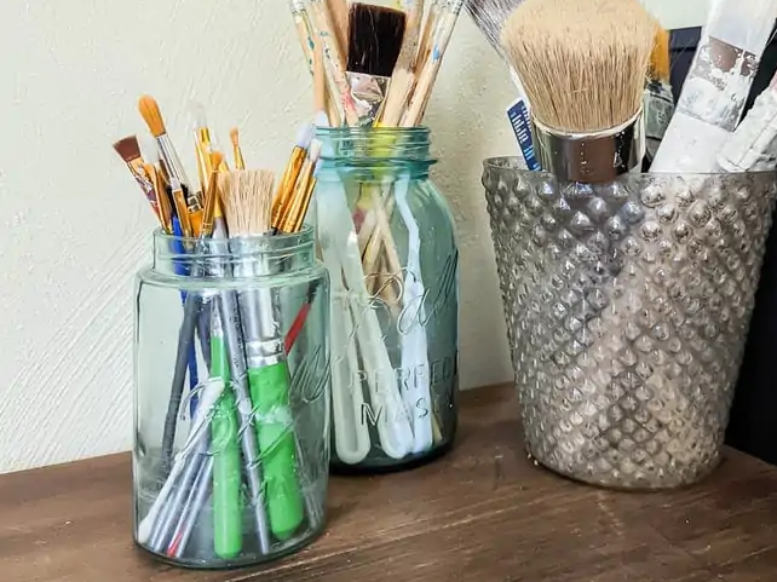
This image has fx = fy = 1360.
Distance between the silver textured cup at (628, 313) and the brush with white plastic wrap at (724, 55) please
Options: 0.26 m | 0.13 m
0.13 m
Compute the depth of the brush with white plastic wrap at (724, 55) in camera coordinates.
Options: 0.38 m | 0.22 m | 0.65 m
0.65 m
How distant is the blue glass mason jar at (389, 298) from the paintbrush at (262, 347)?
Options: 0.10 m | 0.05 m
0.10 m
For this image, determine the depth of the surface at (171, 28).
Options: 2.16 m | 0.71 m | 1.24 m
0.71 m
Are the camera and the blue glass mason jar at (389, 298) separated by more than 1.4 m?
Options: Yes | No
No
The surface at (119, 201) is how far from the camera?
Options: 1.29 m | 0.69 m
0.69 m
How far off is the surface at (562, 154) from the clear glass mason jar at (230, 399)?
Options: 0.18 m | 0.57 m | 0.32 m | 0.10 m
0.18 m
